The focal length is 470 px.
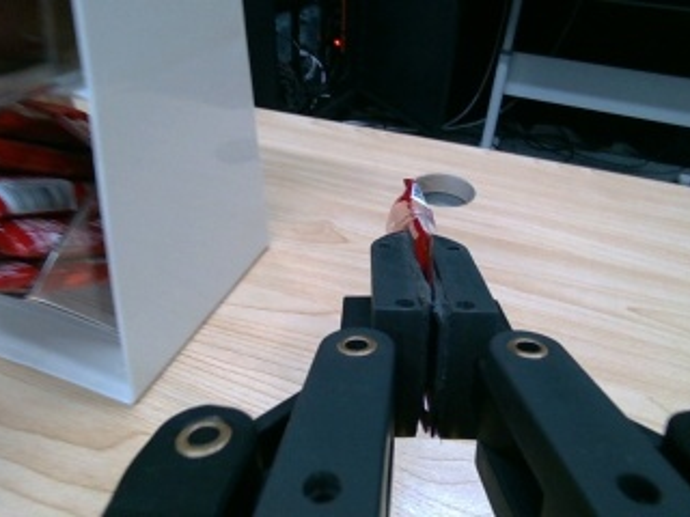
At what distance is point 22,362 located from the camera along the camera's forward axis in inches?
9.08

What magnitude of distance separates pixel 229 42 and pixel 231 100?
1.00 inches

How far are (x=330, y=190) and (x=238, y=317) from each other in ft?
0.456

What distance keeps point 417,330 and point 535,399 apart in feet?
0.078

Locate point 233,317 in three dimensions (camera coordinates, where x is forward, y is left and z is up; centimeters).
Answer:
(25.4, 5.8, -3.2)

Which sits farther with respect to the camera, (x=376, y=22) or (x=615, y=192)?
(x=376, y=22)

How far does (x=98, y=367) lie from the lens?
8.92 inches

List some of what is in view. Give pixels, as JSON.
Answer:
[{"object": "thin red sachet", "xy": [415, 218]}]

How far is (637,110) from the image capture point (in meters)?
1.488

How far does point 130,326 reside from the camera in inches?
7.78

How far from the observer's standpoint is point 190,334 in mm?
240

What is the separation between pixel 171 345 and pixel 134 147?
0.316 feet

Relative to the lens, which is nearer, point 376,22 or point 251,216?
point 251,216

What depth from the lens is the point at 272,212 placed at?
13.04 inches

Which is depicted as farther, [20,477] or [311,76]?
[311,76]

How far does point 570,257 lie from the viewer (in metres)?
0.292

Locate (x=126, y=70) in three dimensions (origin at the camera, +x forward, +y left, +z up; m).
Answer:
(0.165, 0.075, 0.065)

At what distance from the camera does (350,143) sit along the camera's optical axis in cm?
41.8
